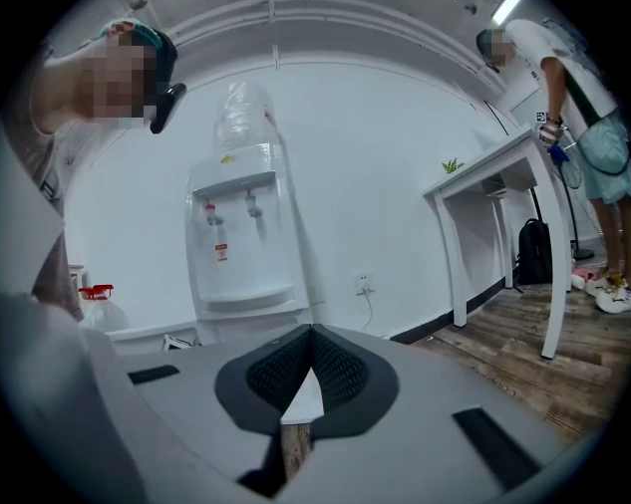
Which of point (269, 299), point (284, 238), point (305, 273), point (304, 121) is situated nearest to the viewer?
point (269, 299)

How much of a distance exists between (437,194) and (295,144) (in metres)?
0.79

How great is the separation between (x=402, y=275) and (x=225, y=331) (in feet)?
2.38

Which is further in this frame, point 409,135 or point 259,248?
point 409,135

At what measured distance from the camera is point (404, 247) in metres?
0.66

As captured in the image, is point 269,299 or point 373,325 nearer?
point 269,299

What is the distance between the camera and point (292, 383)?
7.9cm

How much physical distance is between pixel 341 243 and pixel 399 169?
54.3cm

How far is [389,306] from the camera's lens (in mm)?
630

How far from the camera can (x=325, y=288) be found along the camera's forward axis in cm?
61.7

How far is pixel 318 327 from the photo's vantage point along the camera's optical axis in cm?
10.4

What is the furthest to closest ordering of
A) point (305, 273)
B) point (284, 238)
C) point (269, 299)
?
point (305, 273), point (284, 238), point (269, 299)

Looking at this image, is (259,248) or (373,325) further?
(373,325)

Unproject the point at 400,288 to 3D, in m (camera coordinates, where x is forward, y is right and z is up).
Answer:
(0.641, 0.396, -0.171)

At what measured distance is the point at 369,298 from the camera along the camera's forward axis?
24.66 inches

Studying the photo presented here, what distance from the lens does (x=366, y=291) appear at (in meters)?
0.63

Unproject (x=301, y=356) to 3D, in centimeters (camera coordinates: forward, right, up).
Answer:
(9.2, -1.0, -7.2)

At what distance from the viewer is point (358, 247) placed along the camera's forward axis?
64.3 centimetres

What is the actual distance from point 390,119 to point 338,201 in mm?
772

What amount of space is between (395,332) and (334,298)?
0.35 m

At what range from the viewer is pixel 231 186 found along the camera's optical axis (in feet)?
1.17

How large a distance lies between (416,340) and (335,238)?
2.164 feet

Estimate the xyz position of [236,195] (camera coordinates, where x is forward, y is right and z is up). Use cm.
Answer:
(37.2, -21.7, 15.5)
